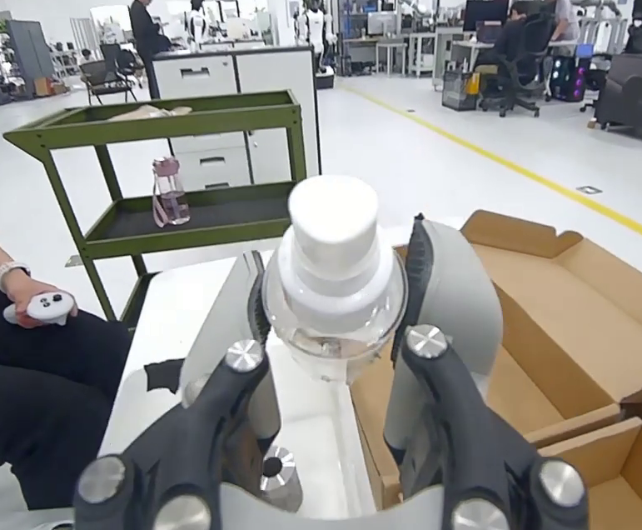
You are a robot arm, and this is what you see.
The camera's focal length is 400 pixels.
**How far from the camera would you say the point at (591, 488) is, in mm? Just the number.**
316

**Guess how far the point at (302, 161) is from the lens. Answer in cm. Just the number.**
109.8

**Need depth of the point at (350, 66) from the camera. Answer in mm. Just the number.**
5910

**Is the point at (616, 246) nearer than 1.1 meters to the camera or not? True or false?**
False.

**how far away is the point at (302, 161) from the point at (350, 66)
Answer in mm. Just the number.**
5559

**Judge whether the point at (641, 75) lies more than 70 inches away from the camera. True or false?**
True.

